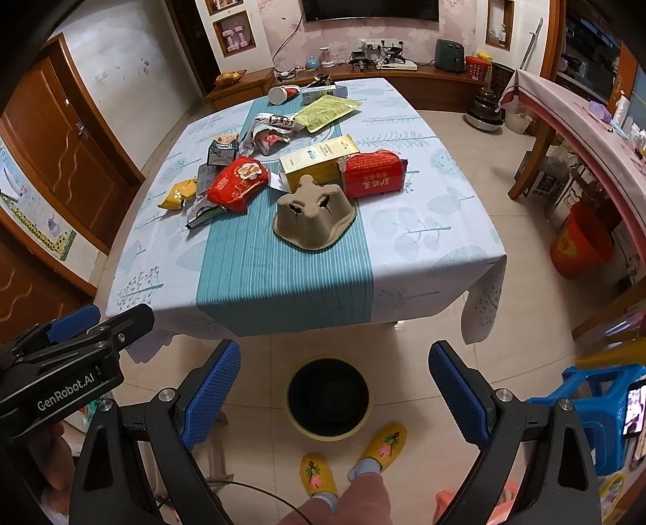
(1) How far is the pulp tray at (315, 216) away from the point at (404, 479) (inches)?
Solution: Around 37.3 in
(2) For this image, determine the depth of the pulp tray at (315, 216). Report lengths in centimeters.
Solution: Around 28.8 cm
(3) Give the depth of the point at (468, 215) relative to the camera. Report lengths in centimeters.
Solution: Around 31.2 cm
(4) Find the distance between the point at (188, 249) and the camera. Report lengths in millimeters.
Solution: Around 338 mm
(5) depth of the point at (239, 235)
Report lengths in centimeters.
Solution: Around 33.7 cm
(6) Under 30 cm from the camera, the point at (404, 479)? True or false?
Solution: False
